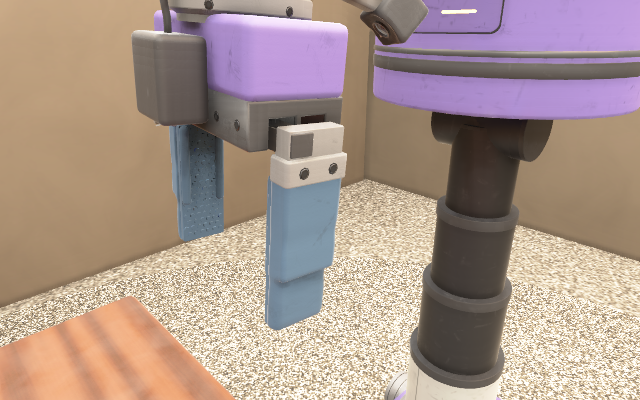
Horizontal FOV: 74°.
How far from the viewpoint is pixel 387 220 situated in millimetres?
2719

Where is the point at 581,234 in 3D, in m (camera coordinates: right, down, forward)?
(1.475, 0.195, 2.409)

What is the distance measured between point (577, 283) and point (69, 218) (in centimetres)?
240.6

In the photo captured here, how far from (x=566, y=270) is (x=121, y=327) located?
2.202 metres

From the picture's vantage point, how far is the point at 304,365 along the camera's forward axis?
1544mm

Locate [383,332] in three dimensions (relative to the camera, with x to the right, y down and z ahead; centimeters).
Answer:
(25.5, 53.1, 171.3)

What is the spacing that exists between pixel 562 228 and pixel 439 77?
2.390 m

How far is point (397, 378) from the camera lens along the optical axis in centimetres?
103.7

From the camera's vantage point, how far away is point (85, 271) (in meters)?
2.076

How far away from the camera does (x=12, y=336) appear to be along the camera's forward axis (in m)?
1.688

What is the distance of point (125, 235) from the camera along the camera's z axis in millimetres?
2169

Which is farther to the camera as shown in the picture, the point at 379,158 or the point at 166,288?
the point at 379,158

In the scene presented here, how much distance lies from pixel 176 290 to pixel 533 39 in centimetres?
188.6

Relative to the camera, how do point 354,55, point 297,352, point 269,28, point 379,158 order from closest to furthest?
point 269,28
point 297,352
point 354,55
point 379,158

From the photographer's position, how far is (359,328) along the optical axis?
173.6 cm

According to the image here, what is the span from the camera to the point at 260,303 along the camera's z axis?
1893 millimetres

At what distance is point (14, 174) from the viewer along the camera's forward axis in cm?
176.5

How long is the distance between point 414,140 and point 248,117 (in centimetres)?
299.2

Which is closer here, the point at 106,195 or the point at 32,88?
the point at 32,88

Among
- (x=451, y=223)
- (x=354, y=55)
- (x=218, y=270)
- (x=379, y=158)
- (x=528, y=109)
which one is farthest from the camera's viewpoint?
(x=379, y=158)

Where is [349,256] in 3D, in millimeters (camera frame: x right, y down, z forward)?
(158, 302, 2287)

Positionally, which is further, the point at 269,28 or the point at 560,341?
the point at 560,341

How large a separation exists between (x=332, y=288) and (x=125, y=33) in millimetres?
1493
